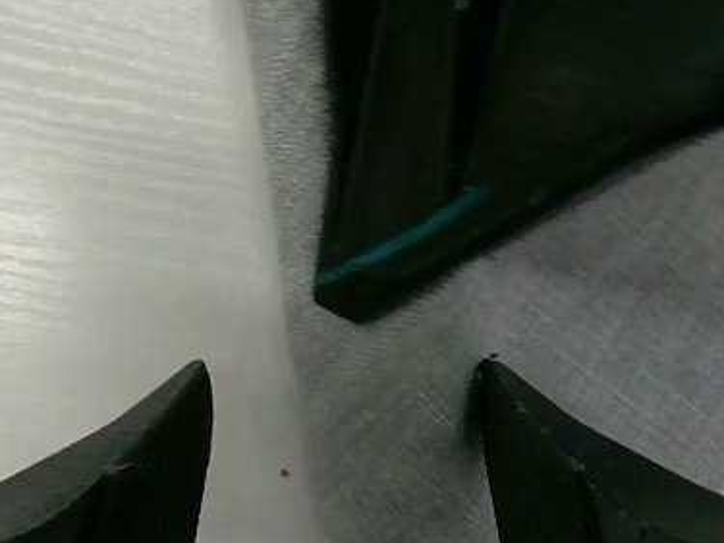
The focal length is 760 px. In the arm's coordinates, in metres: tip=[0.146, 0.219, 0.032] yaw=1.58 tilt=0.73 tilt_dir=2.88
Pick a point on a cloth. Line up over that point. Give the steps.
Cloth: pixel (661, 304)
Where the gripper would land: (318, 348)
Gap right in the picture ≈ 0.086 m
Gap up in the picture ≈ 0.006 m
Picture right, in the arm's axes = (cos(yaw), sin(yaw)) = (cos(1.58), sin(1.58)) = (-0.009, 1.000)
Picture up, in the arm's axes = (-sin(yaw), cos(yaw)) = (-1.000, -0.009)
Move = gap right × picture right + gap up × picture up = 0.086 × (-0.009, 1.000) + 0.006 × (-1.000, -0.009) = (-0.007, 0.086) m
Target = tip + move = (0.146, 0.219) + (-0.007, 0.086) = (0.139, 0.305) m
Length of the move = √((-0.007)² + 0.086²) = 0.086 m
Lined up to begin with (within 0.02 m)? 0.086 ≥ 0.02, so no
